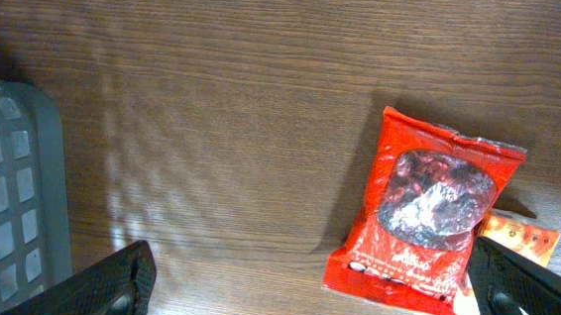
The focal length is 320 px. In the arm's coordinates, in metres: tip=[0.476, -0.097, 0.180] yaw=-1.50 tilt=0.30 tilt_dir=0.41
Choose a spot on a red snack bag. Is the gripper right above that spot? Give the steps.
Red snack bag: pixel (442, 172)
Spot straight below the gripper: (336, 144)
Gap right in the image ≈ 0.082 m
Gap up in the image ≈ -0.014 m
Image right, in the arm's axes = (cos(yaw), sin(yaw)) = (cos(-1.50), sin(-1.50)) = (0.071, -0.997)
Image up, in the arm's axes = (-sin(yaw), cos(yaw)) = (0.997, 0.071)
Move = gap right · image right + gap up · image up = 0.082 · (0.071, -0.997) + (-0.014) · (0.997, 0.071) = (-0.008, -0.083) m
Target = tip + move = (0.476, -0.097) + (-0.008, -0.083) = (0.468, -0.180) m
Length of the move = √((-0.008)² + (-0.083)²) = 0.083 m
Lined up (within 0.02 m)? 0.083 ≥ 0.02, so no
